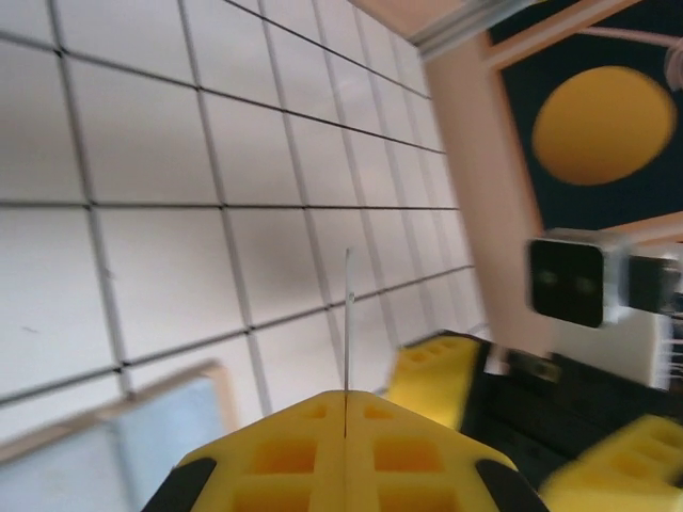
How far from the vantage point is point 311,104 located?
1.504 feet

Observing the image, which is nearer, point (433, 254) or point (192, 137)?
point (192, 137)

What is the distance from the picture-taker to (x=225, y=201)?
0.338 metres

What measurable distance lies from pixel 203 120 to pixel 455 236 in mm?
472

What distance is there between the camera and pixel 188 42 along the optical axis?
34.2 cm

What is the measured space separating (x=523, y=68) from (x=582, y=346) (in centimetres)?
64.5

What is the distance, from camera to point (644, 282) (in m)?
0.183

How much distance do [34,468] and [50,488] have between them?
0.49 inches

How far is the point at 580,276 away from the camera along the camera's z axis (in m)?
0.191

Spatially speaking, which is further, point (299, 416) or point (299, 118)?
point (299, 118)

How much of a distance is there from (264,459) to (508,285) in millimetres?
727

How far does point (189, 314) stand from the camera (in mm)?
291

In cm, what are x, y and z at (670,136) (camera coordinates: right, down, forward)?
(47.5, -17.6, 59.9)

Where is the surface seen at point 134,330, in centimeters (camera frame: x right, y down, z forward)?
(-12.6, 4.4, 25.9)

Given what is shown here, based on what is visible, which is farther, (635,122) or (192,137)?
(635,122)

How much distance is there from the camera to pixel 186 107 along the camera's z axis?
1.071 feet

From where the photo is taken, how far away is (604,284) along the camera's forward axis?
182mm

